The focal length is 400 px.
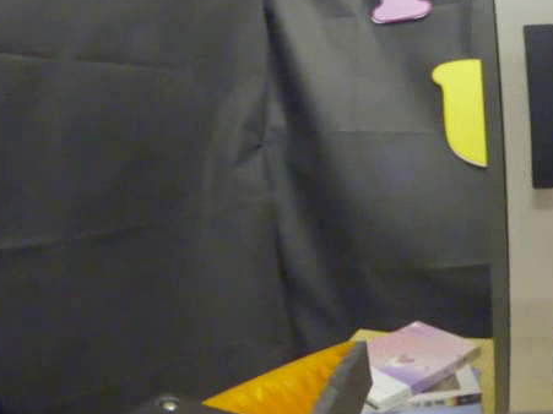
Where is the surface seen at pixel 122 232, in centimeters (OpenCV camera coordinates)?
(-36.7, 7.8, 86.3)

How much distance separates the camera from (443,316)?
93.6 centimetres

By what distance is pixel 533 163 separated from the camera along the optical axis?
26.6 cm

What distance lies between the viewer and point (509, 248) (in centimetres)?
29.6

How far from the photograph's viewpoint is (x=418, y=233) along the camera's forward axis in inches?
36.06

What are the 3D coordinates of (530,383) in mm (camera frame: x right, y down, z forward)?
(241, 239, 328)

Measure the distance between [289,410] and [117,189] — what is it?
83.9 cm

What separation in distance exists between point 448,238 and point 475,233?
6.8 centimetres

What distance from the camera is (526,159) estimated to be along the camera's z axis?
27.2 centimetres

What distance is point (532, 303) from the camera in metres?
0.296

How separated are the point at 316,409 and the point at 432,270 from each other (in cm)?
90.3

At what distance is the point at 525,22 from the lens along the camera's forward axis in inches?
9.69

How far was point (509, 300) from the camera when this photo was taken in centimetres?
30.8

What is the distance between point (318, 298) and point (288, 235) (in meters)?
0.216

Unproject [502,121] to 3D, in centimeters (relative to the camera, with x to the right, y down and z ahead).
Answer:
(18.5, -7.9, 27.7)

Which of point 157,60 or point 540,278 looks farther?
point 157,60

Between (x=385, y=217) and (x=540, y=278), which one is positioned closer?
(x=540, y=278)

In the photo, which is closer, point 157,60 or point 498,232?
point 498,232

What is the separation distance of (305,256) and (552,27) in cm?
93.2

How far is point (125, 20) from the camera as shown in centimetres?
78.8

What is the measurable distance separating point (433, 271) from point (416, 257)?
59mm
